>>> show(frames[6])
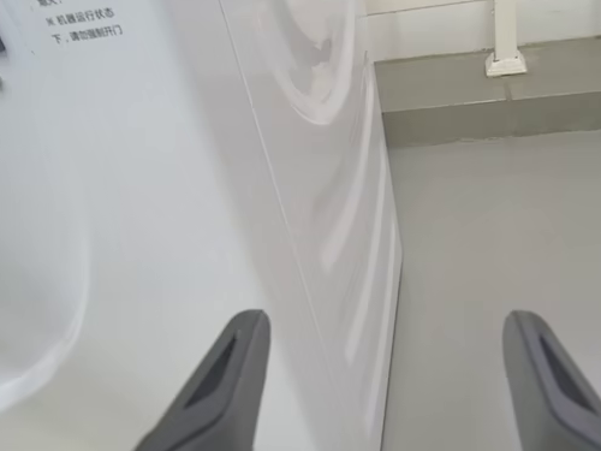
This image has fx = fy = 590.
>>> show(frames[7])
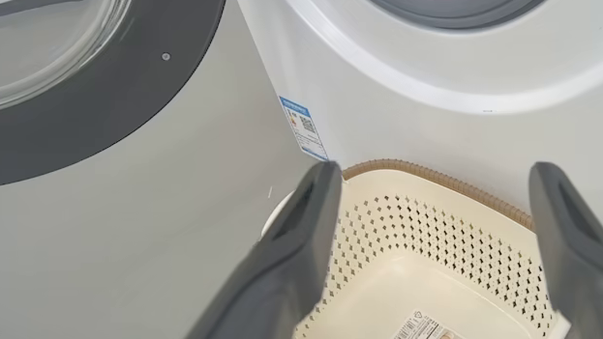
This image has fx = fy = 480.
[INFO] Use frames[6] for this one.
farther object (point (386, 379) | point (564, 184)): point (564, 184)
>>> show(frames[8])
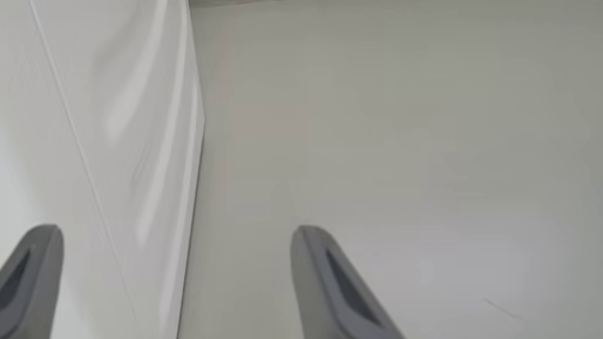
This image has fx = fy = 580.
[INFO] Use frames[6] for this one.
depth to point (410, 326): 73.2 centimetres
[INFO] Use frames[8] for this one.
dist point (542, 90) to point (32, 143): 72.8 centimetres
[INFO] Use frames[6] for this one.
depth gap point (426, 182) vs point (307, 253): 65.7 centimetres
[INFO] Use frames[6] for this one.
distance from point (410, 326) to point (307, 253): 39.8 centimetres
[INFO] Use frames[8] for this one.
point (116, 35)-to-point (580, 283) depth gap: 24.1 centimetres
